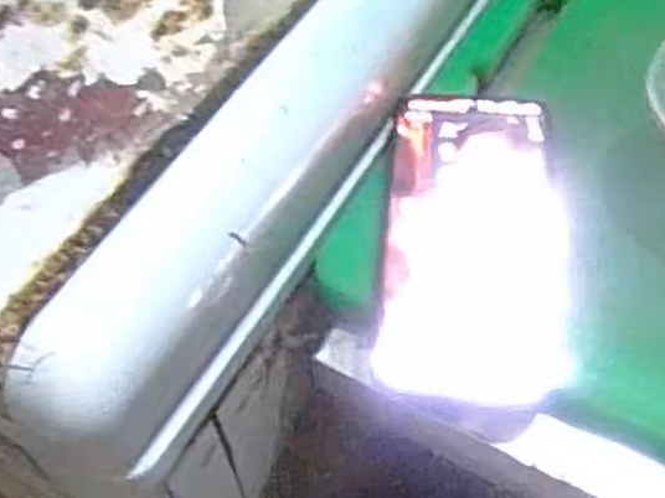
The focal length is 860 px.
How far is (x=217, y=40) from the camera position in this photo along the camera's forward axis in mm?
389

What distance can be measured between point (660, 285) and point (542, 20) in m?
0.191

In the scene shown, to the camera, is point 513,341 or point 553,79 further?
point 553,79

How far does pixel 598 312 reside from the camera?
379 mm

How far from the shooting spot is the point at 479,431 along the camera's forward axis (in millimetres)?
378

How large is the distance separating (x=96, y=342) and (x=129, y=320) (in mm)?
15

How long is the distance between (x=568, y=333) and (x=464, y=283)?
0.052m

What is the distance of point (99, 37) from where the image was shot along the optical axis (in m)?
0.395

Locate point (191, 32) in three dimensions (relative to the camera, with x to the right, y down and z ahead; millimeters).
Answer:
(-64, -99, 393)

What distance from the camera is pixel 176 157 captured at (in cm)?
34.6

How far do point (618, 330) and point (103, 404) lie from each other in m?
0.218

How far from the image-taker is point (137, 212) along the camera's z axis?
331 mm

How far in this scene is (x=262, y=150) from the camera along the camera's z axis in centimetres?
36.4

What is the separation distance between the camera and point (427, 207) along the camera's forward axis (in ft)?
1.349

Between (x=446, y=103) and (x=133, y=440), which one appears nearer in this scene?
(x=133, y=440)

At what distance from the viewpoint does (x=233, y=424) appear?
41.7 cm

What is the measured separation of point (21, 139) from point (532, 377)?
24.1 cm

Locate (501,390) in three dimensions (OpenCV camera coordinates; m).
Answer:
(0.075, 0.062, 0.377)

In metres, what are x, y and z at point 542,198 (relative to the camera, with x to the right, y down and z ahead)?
(0.098, -0.024, 0.400)

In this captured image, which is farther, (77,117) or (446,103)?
(446,103)

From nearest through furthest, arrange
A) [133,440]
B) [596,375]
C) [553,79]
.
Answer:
1. [133,440]
2. [596,375]
3. [553,79]

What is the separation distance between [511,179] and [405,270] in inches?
2.65

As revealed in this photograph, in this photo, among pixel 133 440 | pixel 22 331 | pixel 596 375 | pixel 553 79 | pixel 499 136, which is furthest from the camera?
pixel 553 79
